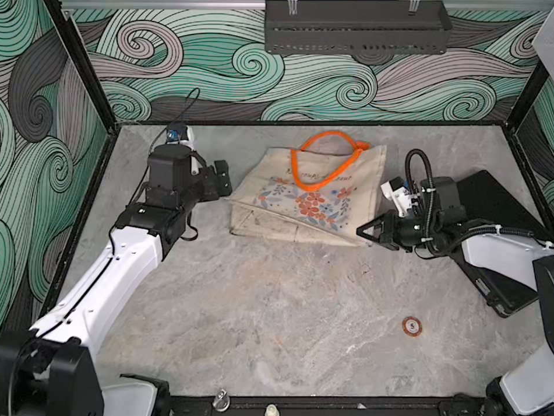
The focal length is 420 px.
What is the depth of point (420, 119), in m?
1.271
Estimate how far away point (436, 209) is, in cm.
75.2
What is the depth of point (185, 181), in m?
0.661
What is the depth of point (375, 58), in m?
1.125
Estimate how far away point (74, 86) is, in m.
1.092
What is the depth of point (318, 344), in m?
0.844
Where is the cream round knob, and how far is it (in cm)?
(272, 415), 72.6 cm
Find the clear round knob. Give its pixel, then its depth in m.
(222, 402), 0.752 m
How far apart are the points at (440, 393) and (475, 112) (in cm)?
79.3
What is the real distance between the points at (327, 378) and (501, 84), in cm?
89.9
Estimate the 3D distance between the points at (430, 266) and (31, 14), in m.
1.034
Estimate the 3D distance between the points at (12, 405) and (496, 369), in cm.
79.3
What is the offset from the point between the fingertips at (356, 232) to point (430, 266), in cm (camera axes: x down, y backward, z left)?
8.5, -4.5, -17.3
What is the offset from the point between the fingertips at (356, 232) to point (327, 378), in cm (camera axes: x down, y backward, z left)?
25.8, 10.6, 7.1
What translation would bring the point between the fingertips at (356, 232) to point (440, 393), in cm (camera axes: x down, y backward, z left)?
27.7, 12.1, -13.8
